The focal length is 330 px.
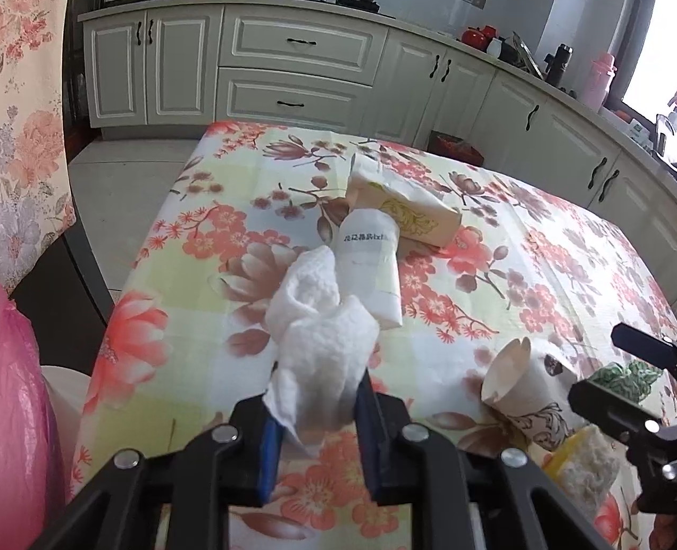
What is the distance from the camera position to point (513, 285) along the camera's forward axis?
0.871 ft

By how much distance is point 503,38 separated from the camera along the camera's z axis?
1.302 metres

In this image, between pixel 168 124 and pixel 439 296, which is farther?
pixel 168 124

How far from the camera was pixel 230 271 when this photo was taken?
20.6 centimetres

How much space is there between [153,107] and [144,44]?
35.9 cm

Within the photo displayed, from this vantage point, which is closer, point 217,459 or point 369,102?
point 217,459

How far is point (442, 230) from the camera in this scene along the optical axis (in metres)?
0.242

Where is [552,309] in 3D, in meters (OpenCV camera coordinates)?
(0.201, 0.029, 0.259)

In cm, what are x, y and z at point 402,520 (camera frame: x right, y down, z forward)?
(3.3, 11.9, 12.5)

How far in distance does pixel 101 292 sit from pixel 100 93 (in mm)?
1332

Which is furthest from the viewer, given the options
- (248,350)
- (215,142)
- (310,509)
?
(215,142)

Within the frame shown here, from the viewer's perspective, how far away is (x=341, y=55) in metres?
1.268

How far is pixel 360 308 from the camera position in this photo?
12.4 cm

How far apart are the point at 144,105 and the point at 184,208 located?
1.608m

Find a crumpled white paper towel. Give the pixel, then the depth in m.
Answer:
(322, 335), 0.112 m

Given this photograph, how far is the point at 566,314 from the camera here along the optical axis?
25.9cm

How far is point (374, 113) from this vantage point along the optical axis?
1.501 meters

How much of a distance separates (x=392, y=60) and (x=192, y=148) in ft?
3.519
